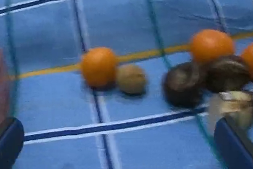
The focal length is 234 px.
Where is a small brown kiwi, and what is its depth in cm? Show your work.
Pixel: (131, 79)
Opposite edges: (115, 79), (147, 79)
Size in the image = 147 − 115 = 32 px
Physical size ≈ 2.7 cm
Depth = focal length × physical size ÷ size in the image = 234 × 2.7 ÷ 32 = 19.7 cm
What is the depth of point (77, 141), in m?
0.167
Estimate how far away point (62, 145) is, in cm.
16.4
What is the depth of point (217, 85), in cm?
18.3
